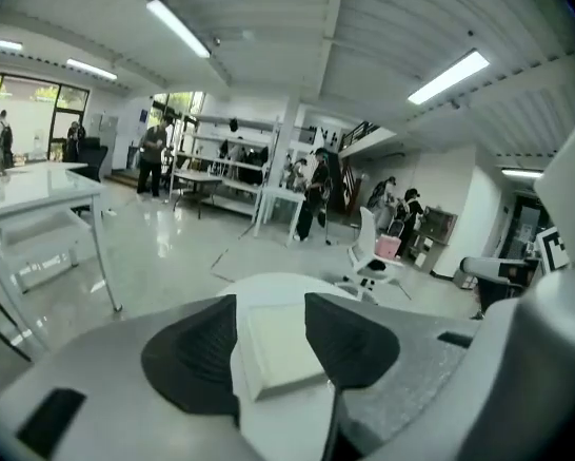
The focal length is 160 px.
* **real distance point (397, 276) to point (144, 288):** 6.9 feet.
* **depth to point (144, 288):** 3.1 feet.
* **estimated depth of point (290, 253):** 7.2 feet.
